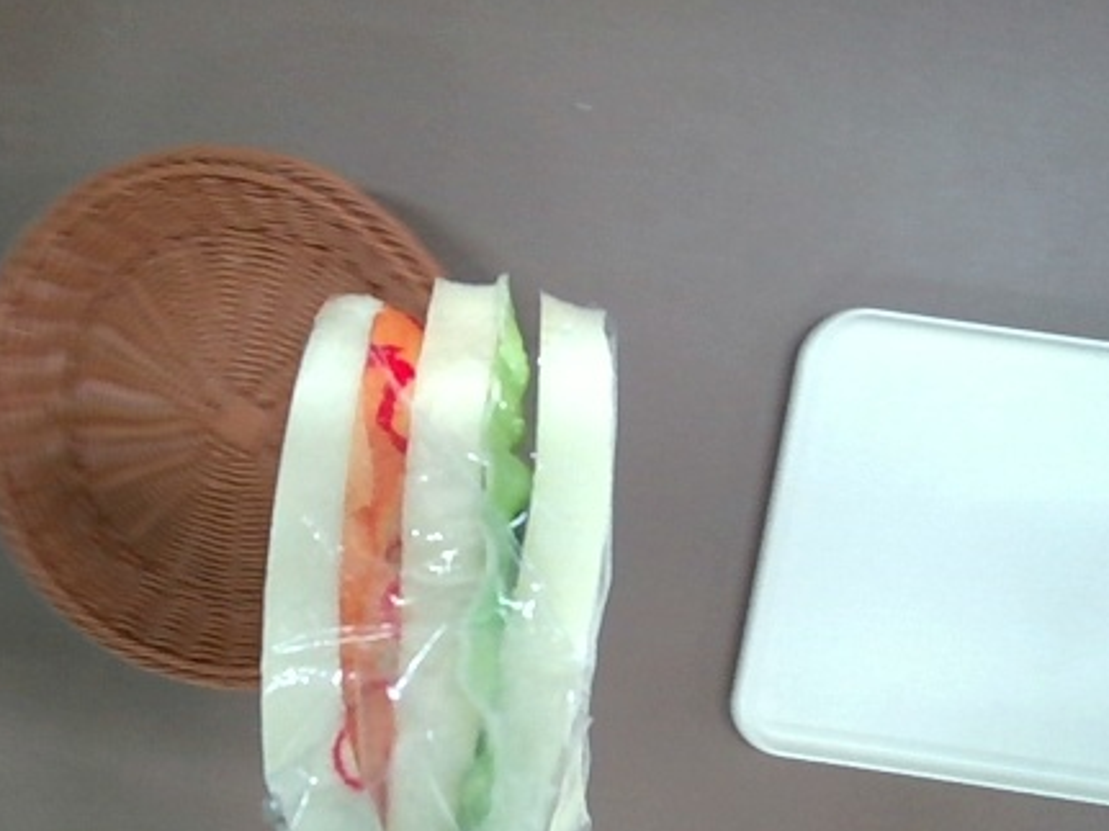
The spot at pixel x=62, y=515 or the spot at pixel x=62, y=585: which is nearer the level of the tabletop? the spot at pixel x=62, y=515
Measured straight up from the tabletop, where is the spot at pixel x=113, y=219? 4.0cm
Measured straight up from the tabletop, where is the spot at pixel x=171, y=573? 1.6cm
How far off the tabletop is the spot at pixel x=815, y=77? 0.0cm
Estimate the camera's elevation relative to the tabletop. 58.0cm
